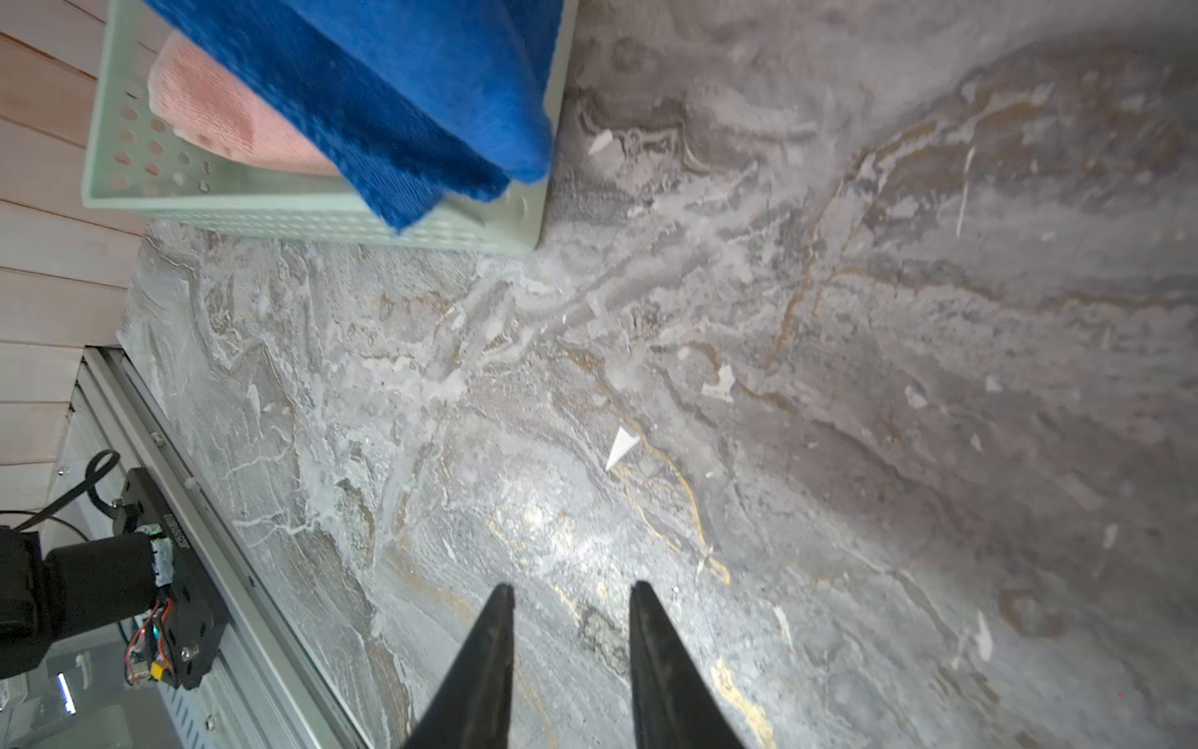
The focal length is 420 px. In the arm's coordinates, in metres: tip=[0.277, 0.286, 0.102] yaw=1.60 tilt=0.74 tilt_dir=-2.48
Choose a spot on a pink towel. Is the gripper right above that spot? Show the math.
Pink towel: pixel (218, 115)
Going straight down, the gripper lands at: (669, 521)
Gap right in the picture: about -0.275 m
Gap up in the picture: about 0.222 m
Picture right, in the arm's axes = (cos(yaw), sin(yaw)) = (cos(1.60), sin(1.60)) = (-0.029, 1.000)
Picture up, in the arm's axes = (-sin(yaw), cos(yaw)) = (-1.000, -0.029)
Move = gap right * picture right + gap up * picture up = -0.275 * (-0.029, 1.000) + 0.222 * (-1.000, -0.029) = (-0.214, -0.281) m
New position = tip + move = (0.277, 0.286) + (-0.214, -0.281) = (0.063, 0.005) m
Length of the move = sqrt((-0.214)^2 + (-0.281)^2) = 0.353 m
Lined up (within 0.02 m)? 0.353 >= 0.02, so no
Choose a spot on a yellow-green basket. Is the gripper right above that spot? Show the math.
Yellow-green basket: pixel (151, 175)
Going straight down, the gripper lands at: (669, 521)
Gap right in the picture: about -0.356 m
Gap up in the picture: about 0.202 m
Picture right, in the arm's axes = (cos(yaw), sin(yaw)) = (cos(1.60), sin(1.60)) = (-0.029, 1.000)
Picture up, in the arm's axes = (-sin(yaw), cos(yaw)) = (-1.000, -0.029)
Move = gap right * picture right + gap up * picture up = -0.356 * (-0.029, 1.000) + 0.202 * (-1.000, -0.029) = (-0.192, -0.362) m
New position = tip + move = (0.277, 0.286) + (-0.192, -0.362) = (0.085, -0.076) m
Length of the move = sqrt((-0.192)^2 + (-0.362)^2) = 0.410 m
Lined up (within 0.02 m)? 0.410 >= 0.02, so no
